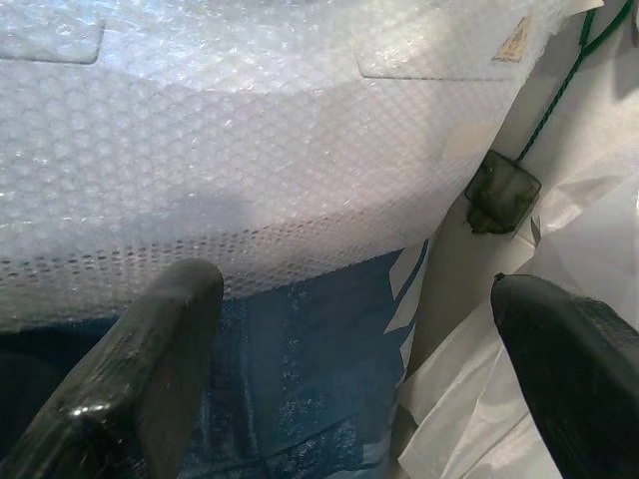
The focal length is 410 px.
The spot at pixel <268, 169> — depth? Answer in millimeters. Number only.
249
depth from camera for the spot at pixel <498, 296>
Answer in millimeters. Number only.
97
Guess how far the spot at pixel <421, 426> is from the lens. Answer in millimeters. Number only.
597
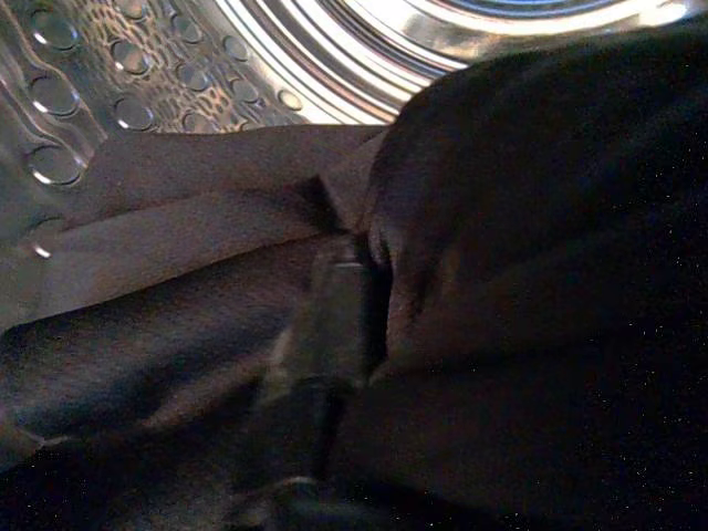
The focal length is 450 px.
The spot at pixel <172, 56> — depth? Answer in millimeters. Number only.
333
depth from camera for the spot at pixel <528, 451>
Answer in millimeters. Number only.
63
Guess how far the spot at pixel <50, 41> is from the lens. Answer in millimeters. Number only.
277
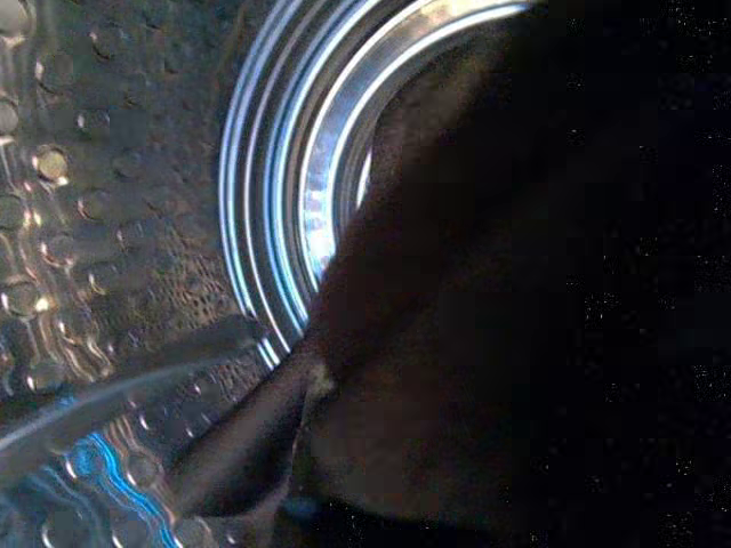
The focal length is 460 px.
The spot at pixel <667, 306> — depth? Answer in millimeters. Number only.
67
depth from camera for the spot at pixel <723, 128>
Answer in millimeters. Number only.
77
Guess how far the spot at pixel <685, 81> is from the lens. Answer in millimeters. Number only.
86
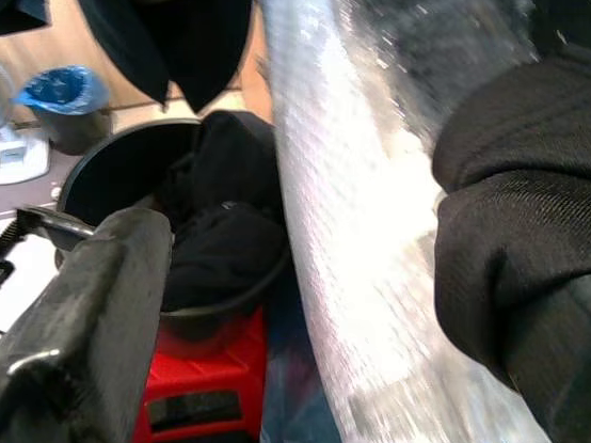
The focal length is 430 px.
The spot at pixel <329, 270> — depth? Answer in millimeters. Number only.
218
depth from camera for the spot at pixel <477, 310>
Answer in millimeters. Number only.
81
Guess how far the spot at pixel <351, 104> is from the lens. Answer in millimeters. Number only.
174
